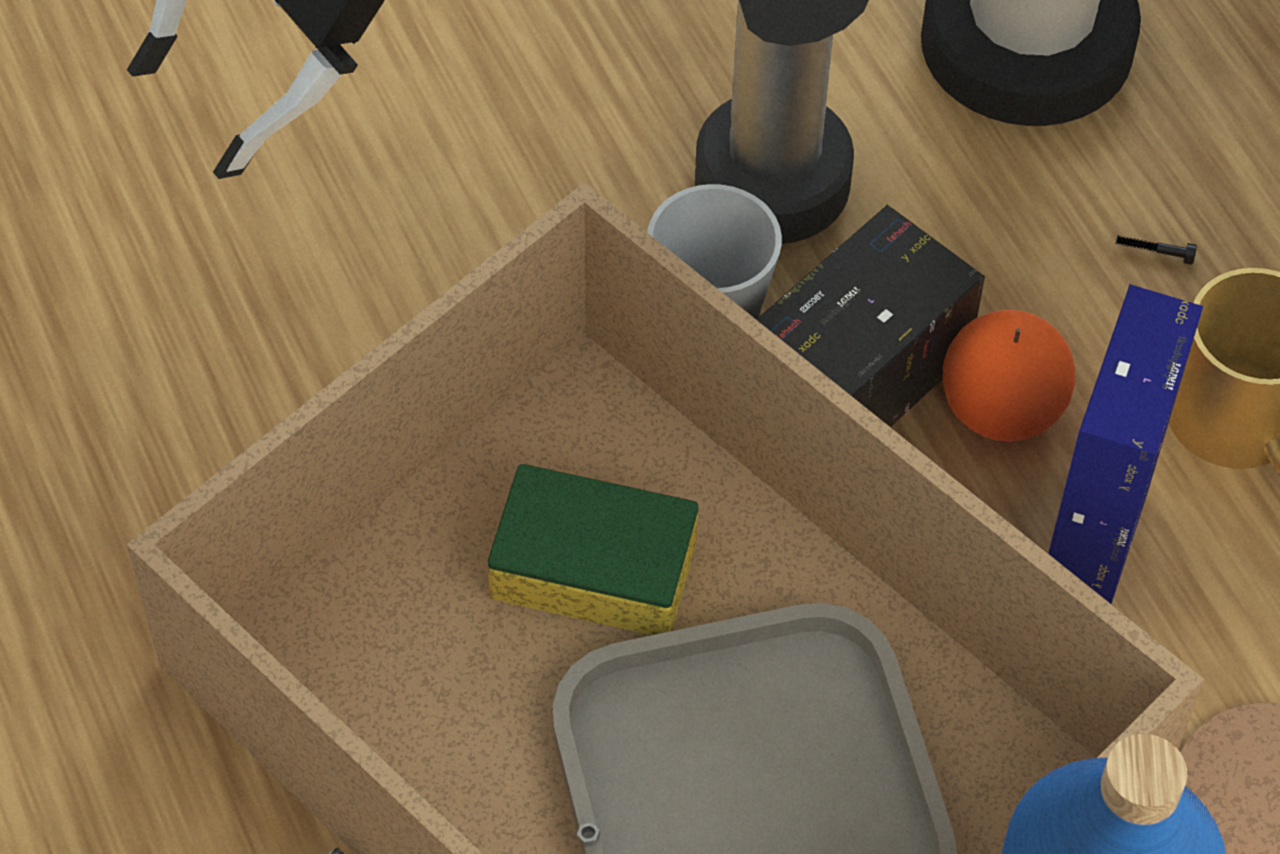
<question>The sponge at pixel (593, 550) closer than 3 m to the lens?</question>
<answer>Yes</answer>
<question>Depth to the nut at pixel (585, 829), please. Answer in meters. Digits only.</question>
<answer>1.39</answer>
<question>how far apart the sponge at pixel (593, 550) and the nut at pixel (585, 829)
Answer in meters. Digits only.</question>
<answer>0.14</answer>
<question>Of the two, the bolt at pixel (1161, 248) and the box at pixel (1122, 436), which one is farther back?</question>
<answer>bolt</answer>
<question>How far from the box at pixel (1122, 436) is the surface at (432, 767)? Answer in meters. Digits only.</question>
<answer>0.37</answer>
